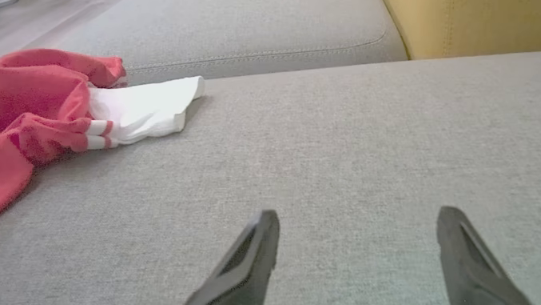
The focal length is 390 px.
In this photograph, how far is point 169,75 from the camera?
1.901ft

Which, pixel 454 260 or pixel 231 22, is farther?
pixel 231 22

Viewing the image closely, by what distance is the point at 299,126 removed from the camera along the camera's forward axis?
271 mm

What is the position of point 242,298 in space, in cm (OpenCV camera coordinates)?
(-0.6, 3.0, 8.2)

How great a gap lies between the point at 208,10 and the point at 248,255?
0.617 m

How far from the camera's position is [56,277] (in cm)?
19.9

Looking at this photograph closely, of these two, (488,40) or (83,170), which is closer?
(83,170)

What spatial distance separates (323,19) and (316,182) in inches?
16.62

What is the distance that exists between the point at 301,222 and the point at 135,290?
0.259 feet

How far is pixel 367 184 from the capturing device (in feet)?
0.682

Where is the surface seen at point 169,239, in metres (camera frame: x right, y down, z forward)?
(-0.049, 0.043, 0.203)

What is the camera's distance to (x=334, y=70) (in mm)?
380

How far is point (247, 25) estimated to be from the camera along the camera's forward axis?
59.5 cm

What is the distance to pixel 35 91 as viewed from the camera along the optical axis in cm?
30.3

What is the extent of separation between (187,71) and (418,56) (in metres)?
0.322

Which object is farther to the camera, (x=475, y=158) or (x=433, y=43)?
(x=433, y=43)

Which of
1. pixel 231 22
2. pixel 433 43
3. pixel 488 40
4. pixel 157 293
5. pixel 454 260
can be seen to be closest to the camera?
pixel 454 260

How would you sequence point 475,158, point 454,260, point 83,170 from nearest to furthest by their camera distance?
point 454,260
point 475,158
point 83,170

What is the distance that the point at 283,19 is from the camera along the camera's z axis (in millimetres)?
591

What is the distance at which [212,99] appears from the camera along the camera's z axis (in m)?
0.340

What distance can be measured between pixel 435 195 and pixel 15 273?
0.208 metres

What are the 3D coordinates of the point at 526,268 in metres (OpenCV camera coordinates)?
(0.107, 0.049, 0.146)

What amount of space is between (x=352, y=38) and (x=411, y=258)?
17.33 inches
